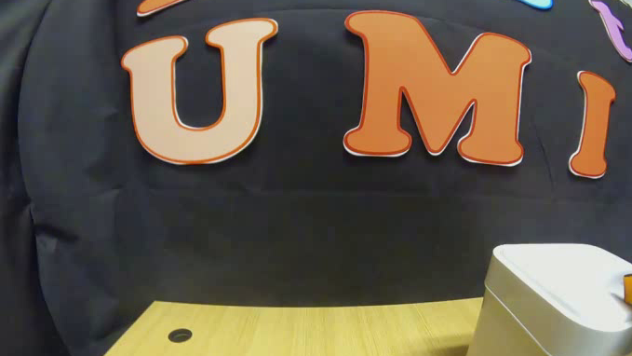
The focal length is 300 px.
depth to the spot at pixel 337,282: 61.7 centimetres
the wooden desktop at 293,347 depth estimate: 50.4 centimetres
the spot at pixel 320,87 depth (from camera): 53.3 centimetres
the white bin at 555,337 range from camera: 15.5 centimetres
